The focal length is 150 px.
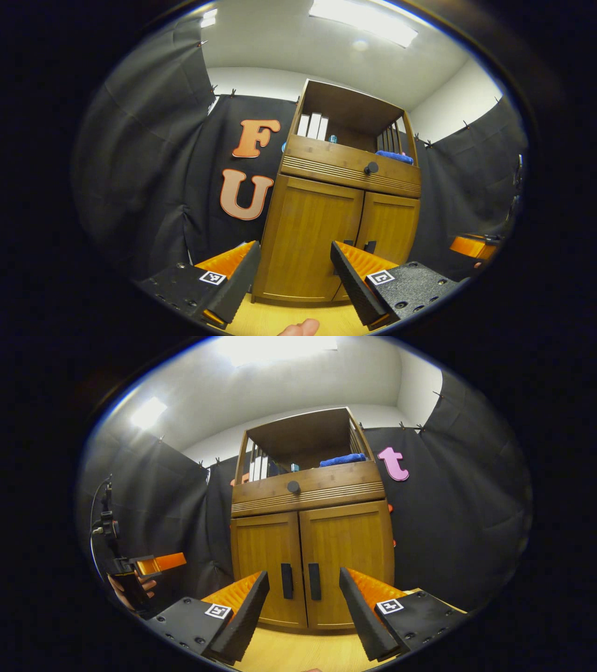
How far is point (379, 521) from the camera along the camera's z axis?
410 millimetres

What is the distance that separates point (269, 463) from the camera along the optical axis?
2.403ft

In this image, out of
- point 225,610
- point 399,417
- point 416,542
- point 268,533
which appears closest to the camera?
point 225,610

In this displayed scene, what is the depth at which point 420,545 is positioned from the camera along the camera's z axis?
2.349 feet

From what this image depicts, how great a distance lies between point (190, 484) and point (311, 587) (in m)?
1.282

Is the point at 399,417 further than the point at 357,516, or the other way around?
the point at 399,417

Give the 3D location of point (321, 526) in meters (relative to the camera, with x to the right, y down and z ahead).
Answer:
(0.072, 0.065, 0.468)

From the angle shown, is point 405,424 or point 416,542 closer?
point 416,542

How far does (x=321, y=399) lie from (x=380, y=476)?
1.961 meters

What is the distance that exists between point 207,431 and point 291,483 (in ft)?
8.498

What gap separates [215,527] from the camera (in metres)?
1.153

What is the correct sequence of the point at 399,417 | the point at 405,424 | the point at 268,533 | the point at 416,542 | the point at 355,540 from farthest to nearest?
1. the point at 399,417
2. the point at 405,424
3. the point at 416,542
4. the point at 268,533
5. the point at 355,540

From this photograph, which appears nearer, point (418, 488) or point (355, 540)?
point (355, 540)

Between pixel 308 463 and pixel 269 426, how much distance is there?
0.383 meters

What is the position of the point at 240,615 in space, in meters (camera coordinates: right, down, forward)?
(-0.039, 0.082, 0.069)

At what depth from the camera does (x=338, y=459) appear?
22.21 inches

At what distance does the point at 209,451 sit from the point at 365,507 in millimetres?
2491

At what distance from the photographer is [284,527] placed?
50.7 centimetres

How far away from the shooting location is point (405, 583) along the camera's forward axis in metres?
0.689

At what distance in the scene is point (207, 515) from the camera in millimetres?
1188

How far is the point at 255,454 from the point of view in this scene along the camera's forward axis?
89.5 cm

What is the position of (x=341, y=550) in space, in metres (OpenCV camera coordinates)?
(0.128, 0.147, 0.429)

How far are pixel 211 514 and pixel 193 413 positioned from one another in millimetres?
1922
